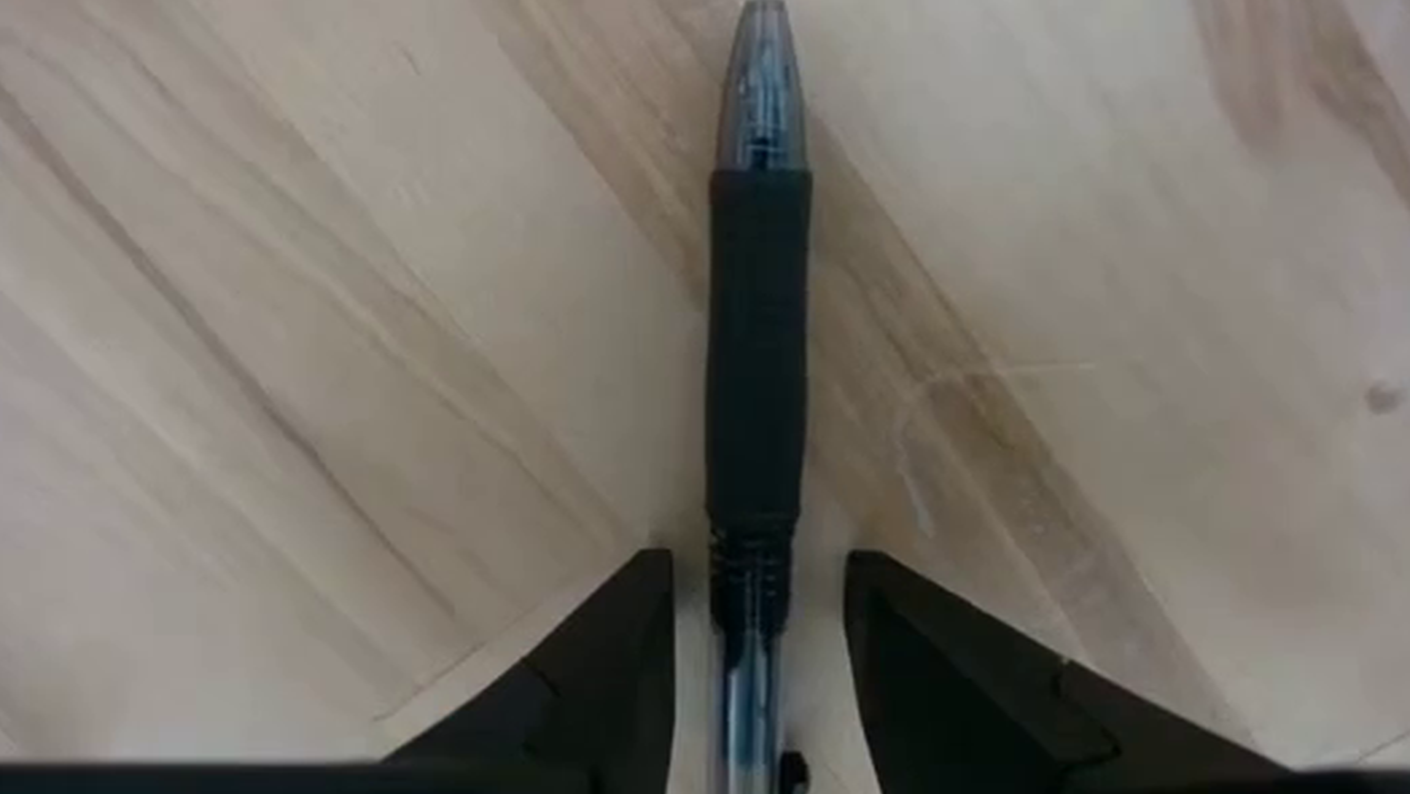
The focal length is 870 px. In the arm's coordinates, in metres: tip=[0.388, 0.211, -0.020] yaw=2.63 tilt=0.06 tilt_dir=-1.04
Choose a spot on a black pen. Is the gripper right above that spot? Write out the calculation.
Black pen: at (757, 297)
Going straight down, the gripper lands at: (757, 581)
Gap right in the image ≈ -0.001 m
Gap up in the image ≈ 0.039 m
Image right, in the arm's axes = (cos(yaw), sin(yaw)) = (cos(2.63), sin(2.63)) = (-0.872, 0.490)
Image up, in the arm's axes = (-sin(yaw), cos(yaw)) = (-0.490, -0.872)
Move = gap right × image right + gap up × image up = -0.001 × (-0.872, 0.490) + 0.039 × (-0.490, -0.872) = (-0.018, -0.034) m
Goal = tip + move = (0.388, 0.211) + (-0.018, -0.034) = (0.370, 0.177) m
Distance to move = √((-0.018)² + (-0.034)²) = 0.038 m
Lined up (within 0.02 m)? 0.038 ≥ 0.02, so no
